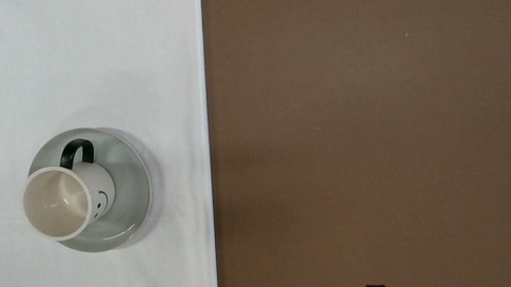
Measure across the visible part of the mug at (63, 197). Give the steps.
Actual span ≈ 11.8 cm
Edges: (32, 224), (100, 167)
Apparent span = sqrt((100 - 32)^2 + (224 - 167)^2) = 89 px
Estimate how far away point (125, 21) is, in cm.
57.6
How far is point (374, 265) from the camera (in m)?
0.599
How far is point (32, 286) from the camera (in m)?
0.635
